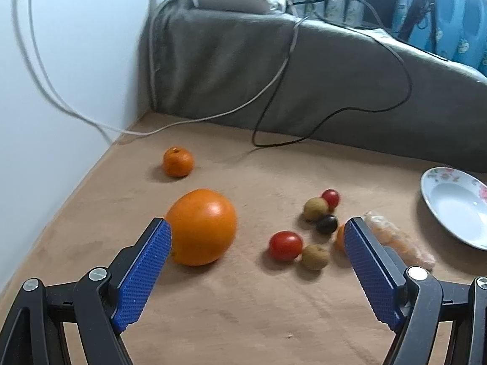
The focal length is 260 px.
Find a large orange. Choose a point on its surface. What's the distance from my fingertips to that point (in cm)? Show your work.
Where the fingertips would meet: at (257, 218), depth ≈ 13.1 cm
Large orange: at (203, 218), depth ≈ 20.3 cm
Ahead = object depth − fingertip depth = 20.3 − 13.1 = 7.2 cm
Right of the fingertips ≈ -4.4 cm
Down from the fingertips ≈ 2.0 cm
Straight-line distance = √(ahead² + right² + down²) = √(7.2² + (-4.4)² + 2.0²) = 8.7 cm
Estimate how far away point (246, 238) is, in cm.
25.4
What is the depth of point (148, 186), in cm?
29.7
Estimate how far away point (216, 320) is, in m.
0.175
